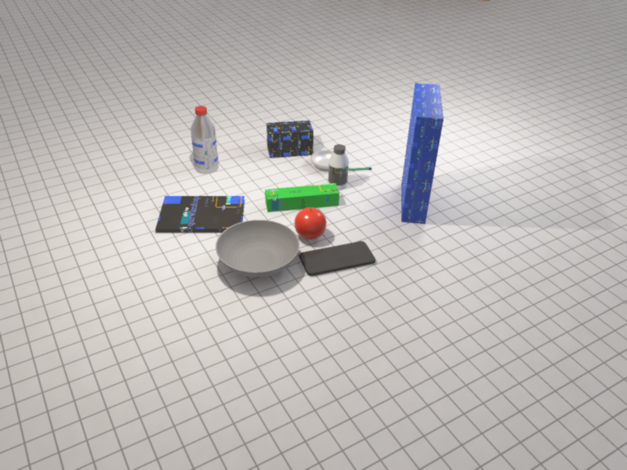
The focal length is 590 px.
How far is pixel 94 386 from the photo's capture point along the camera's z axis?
40.66 inches

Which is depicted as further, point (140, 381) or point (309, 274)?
point (309, 274)

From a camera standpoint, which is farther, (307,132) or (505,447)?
(307,132)

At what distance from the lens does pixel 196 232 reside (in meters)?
1.380

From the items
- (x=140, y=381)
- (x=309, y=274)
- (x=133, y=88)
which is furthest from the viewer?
(x=133, y=88)

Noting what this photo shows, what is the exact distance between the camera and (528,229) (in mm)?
1423

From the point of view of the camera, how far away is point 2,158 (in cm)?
162.2

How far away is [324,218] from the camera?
134.9 cm

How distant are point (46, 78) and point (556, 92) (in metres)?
1.767

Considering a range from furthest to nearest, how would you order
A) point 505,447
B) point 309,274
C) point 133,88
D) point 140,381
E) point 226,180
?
point 133,88 → point 226,180 → point 309,274 → point 140,381 → point 505,447

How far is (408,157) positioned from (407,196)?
9.2 cm

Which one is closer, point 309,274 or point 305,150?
point 309,274

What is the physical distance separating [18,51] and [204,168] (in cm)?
117.5

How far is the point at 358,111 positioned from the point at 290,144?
1.191ft

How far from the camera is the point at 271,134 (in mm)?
1610

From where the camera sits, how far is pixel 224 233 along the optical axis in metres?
1.310

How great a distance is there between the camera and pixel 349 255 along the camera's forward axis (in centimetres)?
131.6

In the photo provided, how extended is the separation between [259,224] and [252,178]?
256mm

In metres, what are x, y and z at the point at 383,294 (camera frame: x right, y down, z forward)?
(0.147, 0.124, 1.233)

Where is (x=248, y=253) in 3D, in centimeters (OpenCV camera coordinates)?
(-14.5, 4.1, 132.1)

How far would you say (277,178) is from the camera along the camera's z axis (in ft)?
5.170

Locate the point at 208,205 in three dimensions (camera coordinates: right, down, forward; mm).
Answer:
(-257, -72, 1449)

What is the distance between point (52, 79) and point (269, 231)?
118.0 cm
